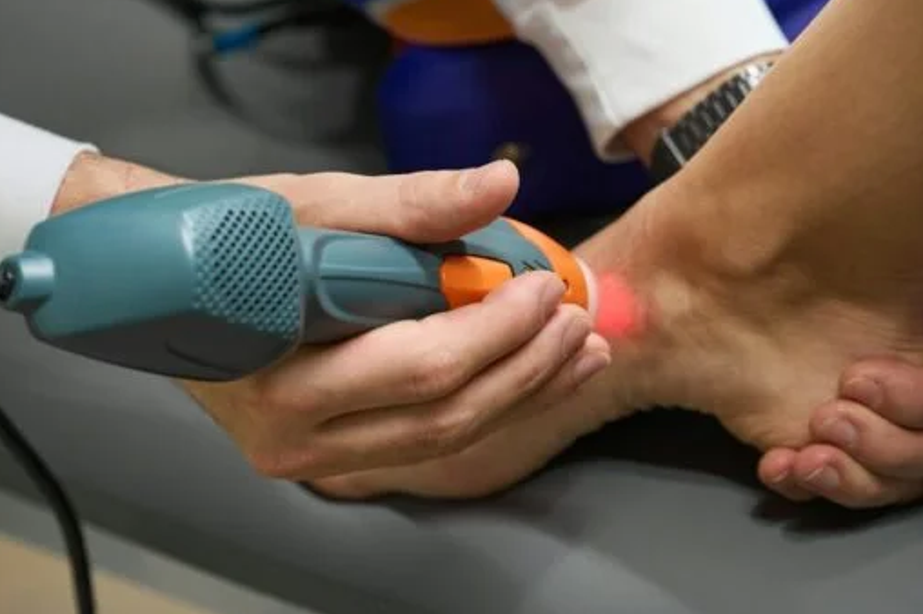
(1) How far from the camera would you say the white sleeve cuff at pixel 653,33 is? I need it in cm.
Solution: 121.7 cm
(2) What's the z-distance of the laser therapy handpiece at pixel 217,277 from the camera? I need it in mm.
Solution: 1022 mm
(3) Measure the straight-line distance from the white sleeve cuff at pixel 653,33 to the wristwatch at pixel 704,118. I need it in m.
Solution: 0.042 m
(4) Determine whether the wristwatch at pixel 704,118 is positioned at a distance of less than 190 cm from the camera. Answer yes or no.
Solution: yes
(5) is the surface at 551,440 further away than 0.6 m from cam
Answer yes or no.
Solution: yes
